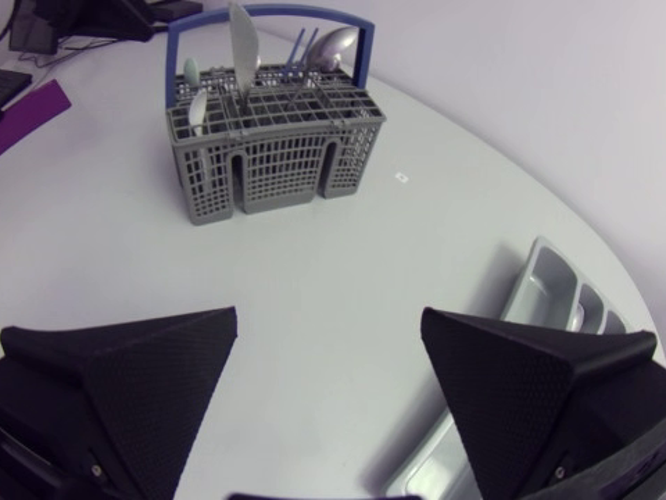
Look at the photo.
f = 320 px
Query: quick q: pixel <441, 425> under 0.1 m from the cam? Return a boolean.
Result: False
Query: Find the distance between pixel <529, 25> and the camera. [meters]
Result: 0.374
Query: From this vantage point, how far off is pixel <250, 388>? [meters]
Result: 0.251
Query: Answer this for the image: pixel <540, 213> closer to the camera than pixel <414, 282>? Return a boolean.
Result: False
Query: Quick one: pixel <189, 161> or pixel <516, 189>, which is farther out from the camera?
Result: pixel <516, 189>
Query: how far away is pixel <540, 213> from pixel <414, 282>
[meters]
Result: 0.326
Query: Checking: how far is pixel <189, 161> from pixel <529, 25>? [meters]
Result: 0.590
